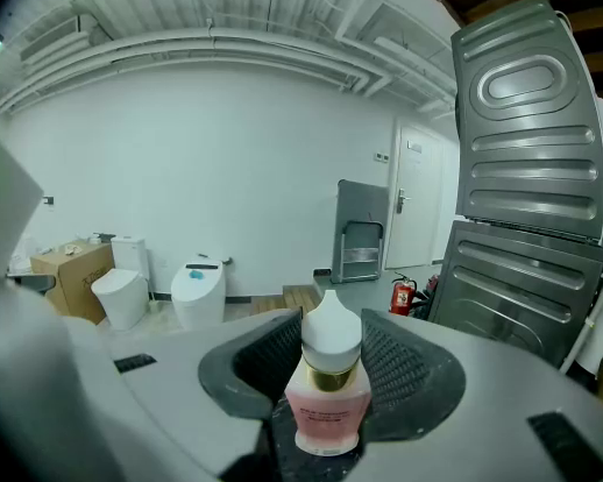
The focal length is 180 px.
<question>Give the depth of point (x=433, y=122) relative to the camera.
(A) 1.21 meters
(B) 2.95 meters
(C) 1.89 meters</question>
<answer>(C)</answer>
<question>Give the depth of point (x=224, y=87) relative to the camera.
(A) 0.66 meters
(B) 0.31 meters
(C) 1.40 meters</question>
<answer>(C)</answer>
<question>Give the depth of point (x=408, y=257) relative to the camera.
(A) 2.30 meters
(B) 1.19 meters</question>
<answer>(A)</answer>
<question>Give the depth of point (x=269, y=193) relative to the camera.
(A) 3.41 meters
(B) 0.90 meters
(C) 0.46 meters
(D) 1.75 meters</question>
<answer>(D)</answer>
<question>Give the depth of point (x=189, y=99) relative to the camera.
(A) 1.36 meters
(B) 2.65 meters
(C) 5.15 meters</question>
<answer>(A)</answer>
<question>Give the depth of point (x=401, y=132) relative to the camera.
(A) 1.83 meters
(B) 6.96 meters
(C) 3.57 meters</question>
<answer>(A)</answer>
